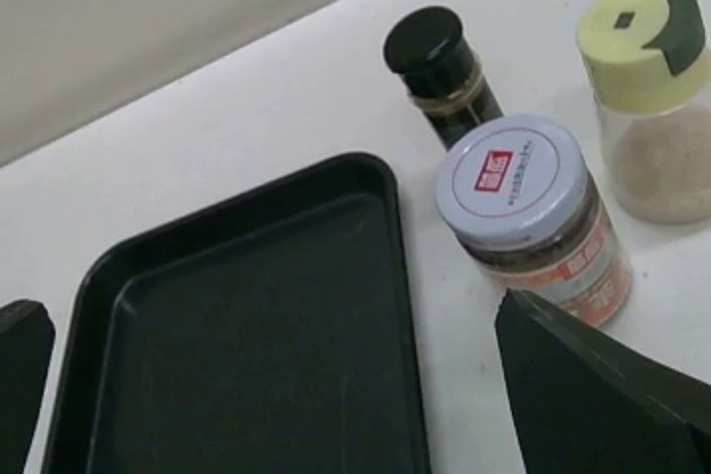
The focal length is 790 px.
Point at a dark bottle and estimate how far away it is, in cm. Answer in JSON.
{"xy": [429, 54], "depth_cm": 37.1}
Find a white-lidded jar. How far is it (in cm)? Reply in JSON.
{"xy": [518, 196], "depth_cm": 30.8}
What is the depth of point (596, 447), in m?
0.100
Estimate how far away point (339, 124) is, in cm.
53.8
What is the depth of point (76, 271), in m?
0.598
